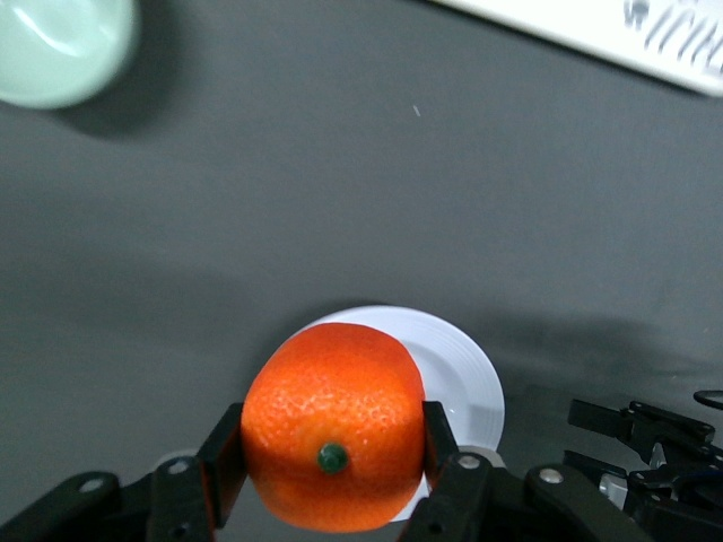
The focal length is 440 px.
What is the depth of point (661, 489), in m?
0.263
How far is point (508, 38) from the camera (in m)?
0.342
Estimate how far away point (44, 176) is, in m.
0.352
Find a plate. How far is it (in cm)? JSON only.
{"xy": [460, 378], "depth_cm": 39.6}
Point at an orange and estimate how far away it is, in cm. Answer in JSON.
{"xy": [332, 420], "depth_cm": 12.9}
